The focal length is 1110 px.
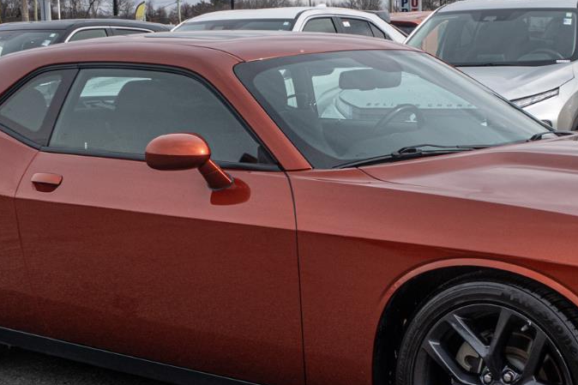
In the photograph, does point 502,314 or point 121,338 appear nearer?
point 502,314

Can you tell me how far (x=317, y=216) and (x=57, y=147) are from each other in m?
1.43

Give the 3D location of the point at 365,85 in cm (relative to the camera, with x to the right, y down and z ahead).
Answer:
(30, -42, 434)

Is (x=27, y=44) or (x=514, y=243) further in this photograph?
(x=27, y=44)

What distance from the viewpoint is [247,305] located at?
3818 mm

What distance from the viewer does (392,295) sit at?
11.4 feet

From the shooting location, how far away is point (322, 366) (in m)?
3.66

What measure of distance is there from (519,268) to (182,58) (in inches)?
66.6

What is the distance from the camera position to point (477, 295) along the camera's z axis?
3.24 m

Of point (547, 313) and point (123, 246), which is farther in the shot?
point (123, 246)

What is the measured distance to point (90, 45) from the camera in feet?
15.3

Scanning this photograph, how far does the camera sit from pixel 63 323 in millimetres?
4490

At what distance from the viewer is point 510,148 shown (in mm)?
4025

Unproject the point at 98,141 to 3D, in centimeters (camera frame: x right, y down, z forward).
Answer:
(-75, -20, 445)

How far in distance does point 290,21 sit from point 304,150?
6.81 meters

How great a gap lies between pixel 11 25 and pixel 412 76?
25.7 ft

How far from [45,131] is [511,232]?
223cm

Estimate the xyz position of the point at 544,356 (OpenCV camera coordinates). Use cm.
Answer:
(75, 48, 319)

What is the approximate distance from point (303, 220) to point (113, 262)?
0.91 meters

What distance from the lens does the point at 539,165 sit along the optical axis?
3716 mm

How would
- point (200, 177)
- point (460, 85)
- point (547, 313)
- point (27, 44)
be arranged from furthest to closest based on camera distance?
point (27, 44) → point (460, 85) → point (200, 177) → point (547, 313)

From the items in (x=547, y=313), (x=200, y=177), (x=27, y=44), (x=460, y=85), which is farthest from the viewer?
(x=27, y=44)

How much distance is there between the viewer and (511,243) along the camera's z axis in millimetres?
3187
